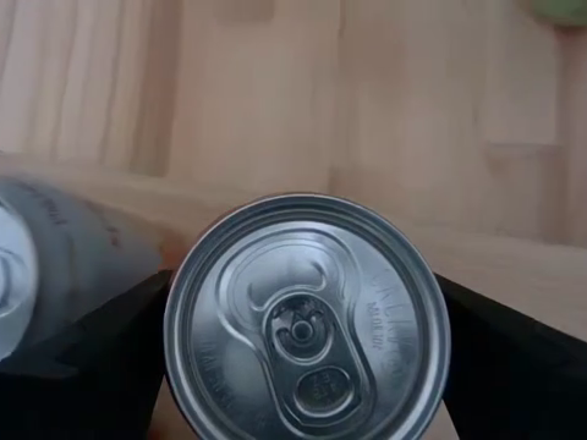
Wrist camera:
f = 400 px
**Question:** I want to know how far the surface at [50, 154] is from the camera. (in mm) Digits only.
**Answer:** 275

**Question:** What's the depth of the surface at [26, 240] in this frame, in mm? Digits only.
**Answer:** 95

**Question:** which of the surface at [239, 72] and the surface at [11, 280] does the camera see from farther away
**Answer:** surface at [239, 72]

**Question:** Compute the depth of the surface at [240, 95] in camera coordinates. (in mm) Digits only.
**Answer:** 274

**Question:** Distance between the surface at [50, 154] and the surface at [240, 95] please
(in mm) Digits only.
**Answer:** 146

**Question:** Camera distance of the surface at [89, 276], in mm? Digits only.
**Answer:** 113

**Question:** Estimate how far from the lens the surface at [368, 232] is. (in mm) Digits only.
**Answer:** 82

